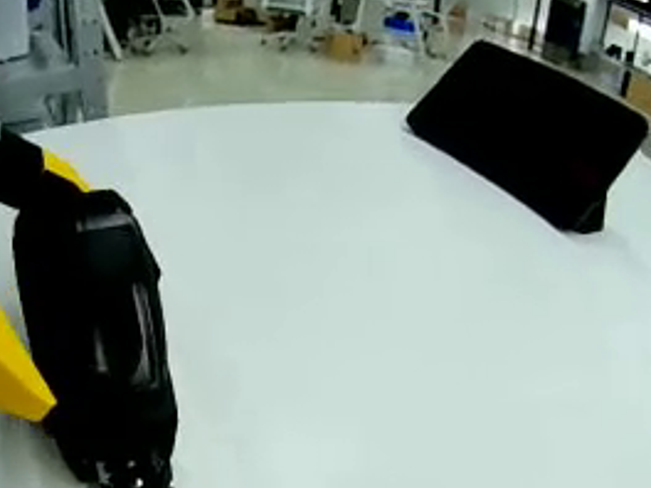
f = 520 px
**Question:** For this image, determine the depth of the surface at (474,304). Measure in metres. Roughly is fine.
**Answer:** 0.31 metres

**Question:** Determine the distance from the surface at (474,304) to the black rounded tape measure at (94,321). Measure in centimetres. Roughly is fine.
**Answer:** 23 centimetres

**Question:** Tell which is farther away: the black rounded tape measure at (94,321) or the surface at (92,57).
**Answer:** The surface at (92,57)

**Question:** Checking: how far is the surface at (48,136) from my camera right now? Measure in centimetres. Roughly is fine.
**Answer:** 47 centimetres

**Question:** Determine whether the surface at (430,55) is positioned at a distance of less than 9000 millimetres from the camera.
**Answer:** Yes

